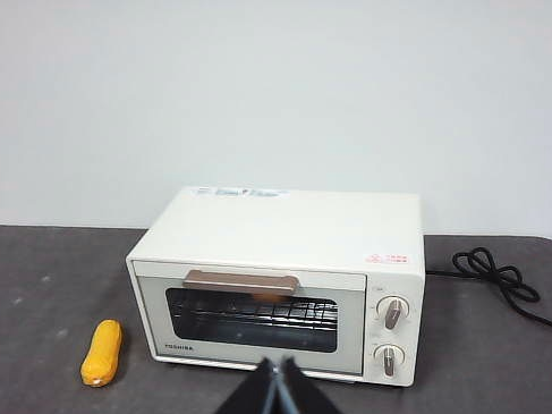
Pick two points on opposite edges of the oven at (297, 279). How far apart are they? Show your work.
True span ≈ 35.4 cm
Edge pixels: (127, 262), (424, 293)
Span in the image = √((424 − 127)² + (293 − 262)²) = 299 px
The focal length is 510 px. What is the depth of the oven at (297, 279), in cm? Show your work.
Distance from the camera = focal length × true span ÷ span in the image = 510 × 35.4 ÷ 299 = 60.4 cm
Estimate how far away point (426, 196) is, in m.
0.987
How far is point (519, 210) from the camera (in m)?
0.979
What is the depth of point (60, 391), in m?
0.708
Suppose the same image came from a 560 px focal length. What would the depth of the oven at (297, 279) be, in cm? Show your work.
Distance from the camera = focal length × true span ÷ span in the image = 560 × 35.4 ÷ 299 = 66.3 cm
